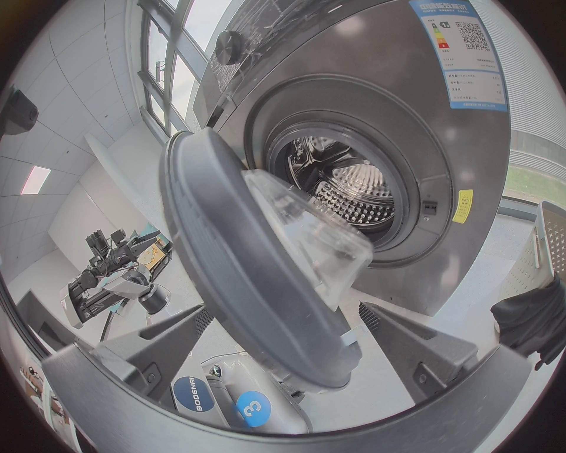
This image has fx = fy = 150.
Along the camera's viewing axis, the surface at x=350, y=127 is 16.7 cm out.
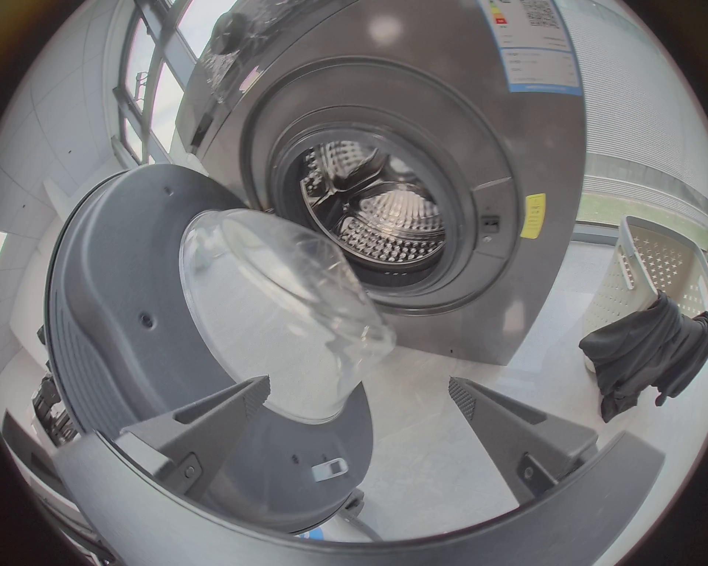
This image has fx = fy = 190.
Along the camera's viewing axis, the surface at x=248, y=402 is 7.2 cm out.
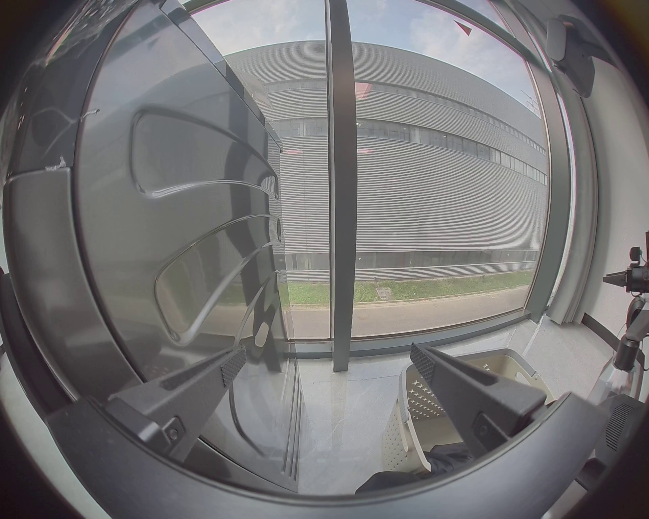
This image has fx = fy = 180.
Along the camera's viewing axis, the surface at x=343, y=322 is 61.2 cm out.
